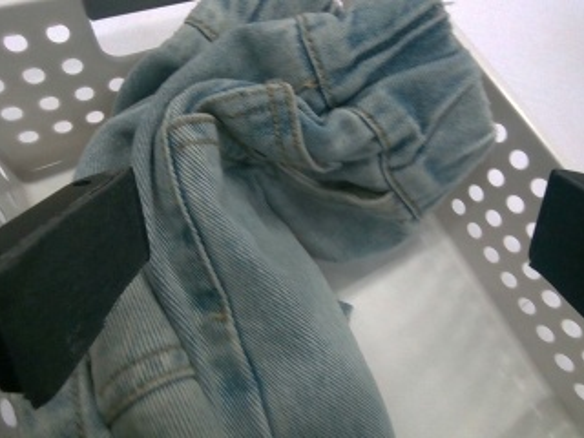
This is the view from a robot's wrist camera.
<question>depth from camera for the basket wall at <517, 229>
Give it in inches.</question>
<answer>7.1 inches.</answer>
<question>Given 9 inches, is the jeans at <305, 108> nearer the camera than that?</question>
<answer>Yes.</answer>
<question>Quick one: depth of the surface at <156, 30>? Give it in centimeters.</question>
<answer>25.6 centimeters.</answer>
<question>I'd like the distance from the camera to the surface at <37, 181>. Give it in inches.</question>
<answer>8.1 inches.</answer>
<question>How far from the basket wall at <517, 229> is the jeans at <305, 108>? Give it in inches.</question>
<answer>4.8 inches.</answer>
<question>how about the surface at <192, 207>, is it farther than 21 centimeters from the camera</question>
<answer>No.</answer>
